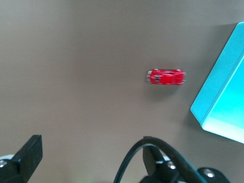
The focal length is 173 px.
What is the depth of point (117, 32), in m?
0.479
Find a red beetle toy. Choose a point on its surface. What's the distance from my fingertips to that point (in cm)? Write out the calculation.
Where the fingertips would meet: at (93, 139), depth ~ 16.4 cm
Red beetle toy: at (166, 77), depth ~ 49.1 cm
Forward = object depth - fingertip depth = 49.1 - 16.4 = 32.7 cm
Right of the fingertips ~ 18.5 cm
Down from the fingertips ~ -5.9 cm
Straight-line distance = sqrt(forward**2 + right**2 + down**2) = sqrt(32.7**2 + 18.5**2 + (-5.9)**2) = 38.0 cm
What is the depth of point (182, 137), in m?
0.573
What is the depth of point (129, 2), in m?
0.458
